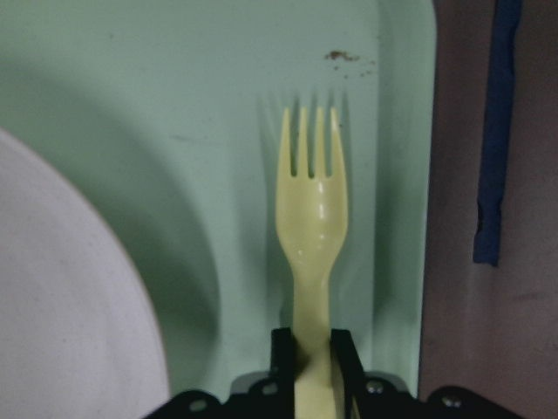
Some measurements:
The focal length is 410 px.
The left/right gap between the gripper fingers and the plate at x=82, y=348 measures 8.7 cm left.
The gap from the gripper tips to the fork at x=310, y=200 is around 6.4 cm.
